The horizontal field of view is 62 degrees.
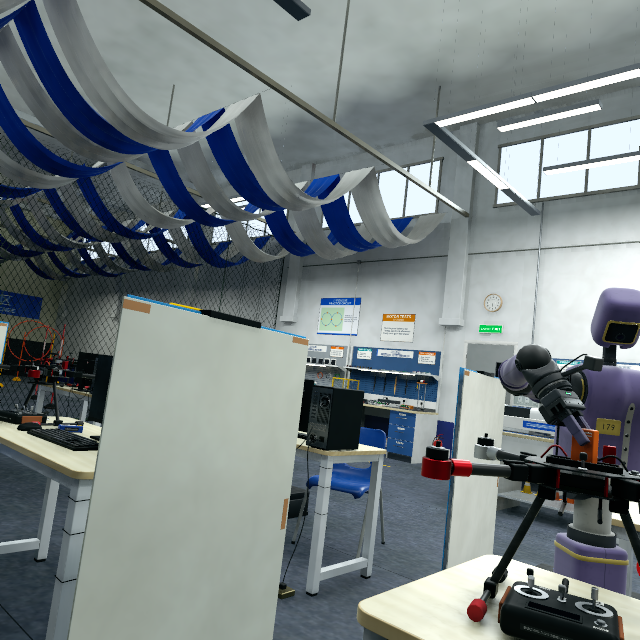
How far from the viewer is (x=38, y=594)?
243.9 centimetres

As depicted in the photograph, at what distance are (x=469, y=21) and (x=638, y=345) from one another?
4.827 metres

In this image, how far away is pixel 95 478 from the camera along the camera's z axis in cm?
107.2

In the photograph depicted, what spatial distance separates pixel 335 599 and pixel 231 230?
8.180 metres

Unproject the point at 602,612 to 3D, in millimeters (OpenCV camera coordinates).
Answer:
(460, 476, 870)

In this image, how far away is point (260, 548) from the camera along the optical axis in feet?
5.008

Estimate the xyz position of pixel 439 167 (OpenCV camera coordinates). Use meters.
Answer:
(2.184, -2.788, 9.772)

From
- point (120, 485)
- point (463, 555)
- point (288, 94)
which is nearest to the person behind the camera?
point (120, 485)

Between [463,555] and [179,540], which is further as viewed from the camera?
[463,555]

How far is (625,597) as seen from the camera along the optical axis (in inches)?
43.35

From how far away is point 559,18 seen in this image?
6.625 m

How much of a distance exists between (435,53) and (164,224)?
4.971m

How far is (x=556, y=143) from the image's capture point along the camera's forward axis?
8429mm

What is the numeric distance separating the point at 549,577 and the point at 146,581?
88.9 cm

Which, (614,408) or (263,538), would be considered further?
(263,538)

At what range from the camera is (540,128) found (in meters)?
8.656

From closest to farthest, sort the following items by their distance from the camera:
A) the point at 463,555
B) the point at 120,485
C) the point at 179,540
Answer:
the point at 120,485 < the point at 179,540 < the point at 463,555

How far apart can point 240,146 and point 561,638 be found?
11.719 meters

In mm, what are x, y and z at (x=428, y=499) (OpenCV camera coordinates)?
(1163, 1924, 5730)

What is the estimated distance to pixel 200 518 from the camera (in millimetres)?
1322

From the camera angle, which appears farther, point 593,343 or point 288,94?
point 593,343

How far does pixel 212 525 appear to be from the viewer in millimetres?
1359

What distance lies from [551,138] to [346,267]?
435.7cm
